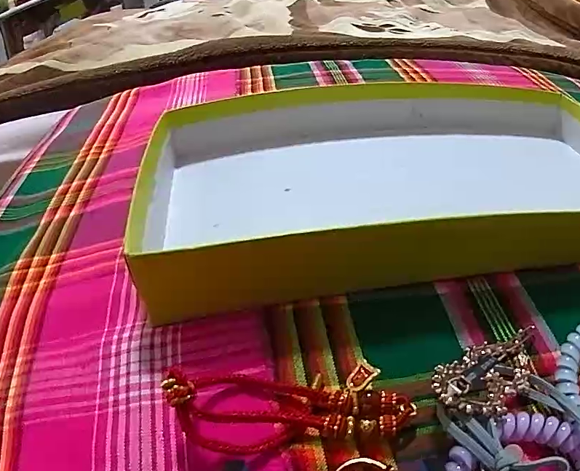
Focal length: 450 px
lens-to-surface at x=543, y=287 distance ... 167 mm
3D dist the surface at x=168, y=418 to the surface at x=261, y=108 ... 195 mm
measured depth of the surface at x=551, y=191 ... 227 mm
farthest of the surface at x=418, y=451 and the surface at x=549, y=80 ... The surface at x=549, y=80
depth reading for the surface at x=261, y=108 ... 270 mm
